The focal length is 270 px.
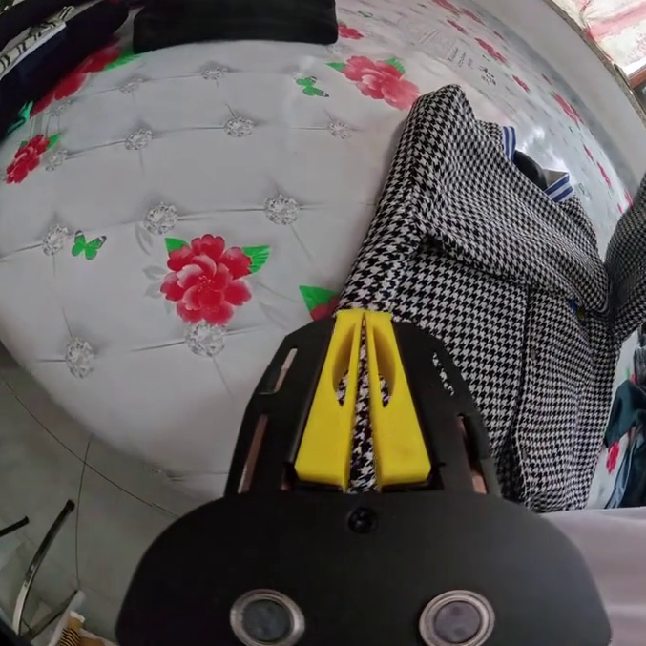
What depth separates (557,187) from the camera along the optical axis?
31.1cm

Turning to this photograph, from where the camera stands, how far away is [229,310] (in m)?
0.218

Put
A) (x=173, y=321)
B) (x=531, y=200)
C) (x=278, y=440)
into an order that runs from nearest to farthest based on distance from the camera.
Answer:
1. (x=278, y=440)
2. (x=173, y=321)
3. (x=531, y=200)

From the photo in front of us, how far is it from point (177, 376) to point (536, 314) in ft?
1.328

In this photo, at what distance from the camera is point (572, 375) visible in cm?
29.4

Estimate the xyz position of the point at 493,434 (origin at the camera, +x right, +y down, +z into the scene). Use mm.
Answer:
(184, 127, 244)

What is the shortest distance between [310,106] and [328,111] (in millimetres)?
23

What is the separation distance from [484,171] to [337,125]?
0.660 feet

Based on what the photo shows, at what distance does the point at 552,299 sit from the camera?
282mm

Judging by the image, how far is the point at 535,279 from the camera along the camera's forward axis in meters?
0.268

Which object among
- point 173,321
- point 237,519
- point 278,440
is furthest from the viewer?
point 173,321

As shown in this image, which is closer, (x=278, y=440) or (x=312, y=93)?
(x=278, y=440)

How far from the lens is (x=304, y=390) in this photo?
85 mm

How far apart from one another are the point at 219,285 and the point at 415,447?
199 millimetres

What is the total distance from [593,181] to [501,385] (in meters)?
0.938

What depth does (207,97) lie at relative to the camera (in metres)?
0.233

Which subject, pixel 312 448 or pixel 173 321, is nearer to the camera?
pixel 312 448

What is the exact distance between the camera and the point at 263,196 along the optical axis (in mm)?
238

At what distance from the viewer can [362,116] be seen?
0.926ft

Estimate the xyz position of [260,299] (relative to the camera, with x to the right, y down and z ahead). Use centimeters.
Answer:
(-5.3, -2.0, 22.5)

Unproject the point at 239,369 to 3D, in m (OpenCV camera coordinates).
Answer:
(-0.068, 0.037, 0.213)

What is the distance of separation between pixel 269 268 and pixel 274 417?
0.173 meters

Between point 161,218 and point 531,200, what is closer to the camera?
point 161,218
